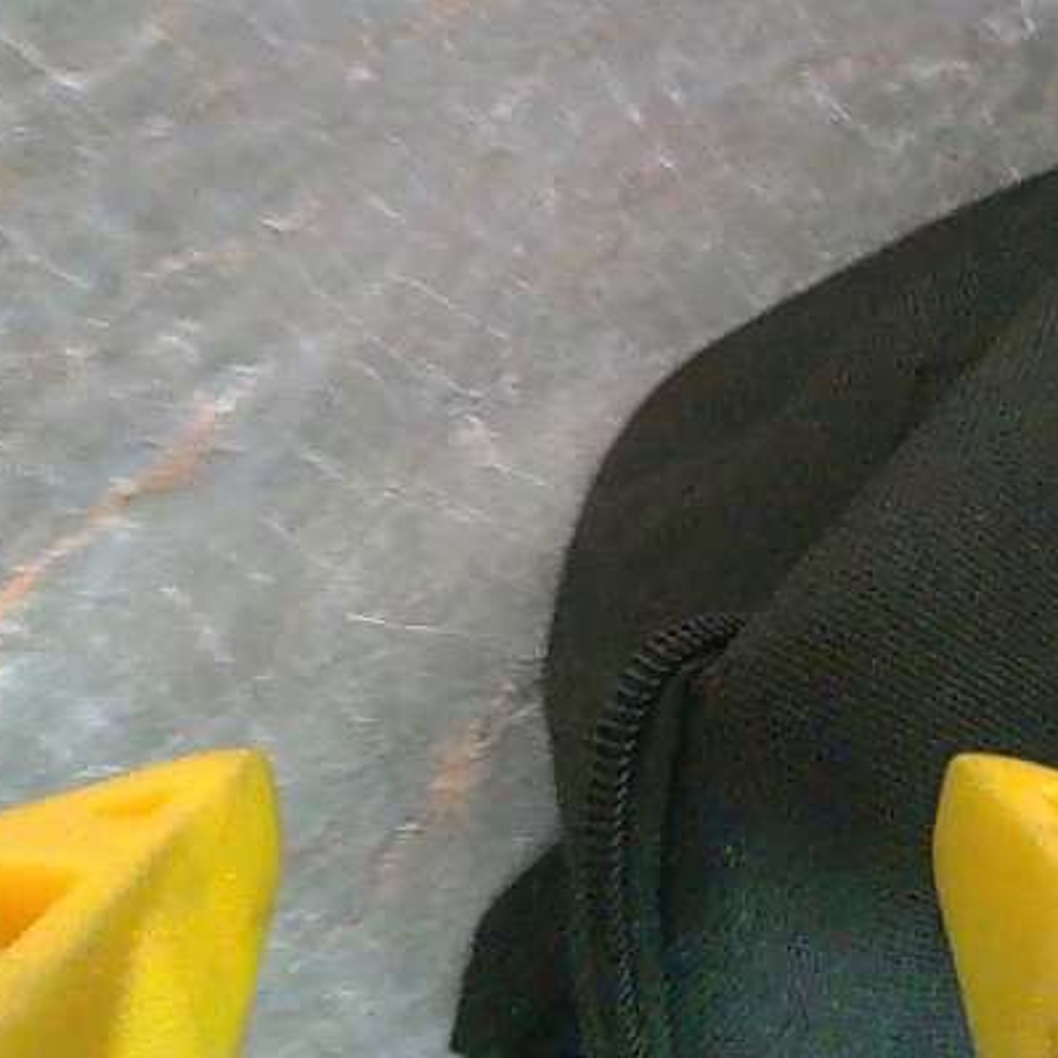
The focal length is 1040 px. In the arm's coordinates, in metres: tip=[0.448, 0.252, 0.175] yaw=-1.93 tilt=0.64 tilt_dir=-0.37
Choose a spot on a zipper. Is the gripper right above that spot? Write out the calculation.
Zipper: pixel (616, 913)
Spot straight below the gripper: (608, 759)
Offset right in the picture ≈ 0.001 m
Offset up in the picture ≈ -0.017 m
Picture right, in the arm's axes = (cos(yaw), sin(yaw)) = (cos(-1.93), sin(-1.93)) = (-0.352, -0.936)
Picture up, in the arm's axes = (-sin(yaw), cos(yaw)) = (0.936, -0.352)
Move = offset right × picture right + offset up × picture up = 0.001 × (-0.352, -0.936) + (-0.017) × (0.936, -0.352) = (-0.016, 0.005) m
Target = tip + move = (0.448, 0.252) + (-0.016, 0.005) = (0.432, 0.257) m
Distance to move = √((-0.016)² + 0.005²) = 0.017 m
Lined up (within 0.02 m)? 0.017 < 0.02, so yes
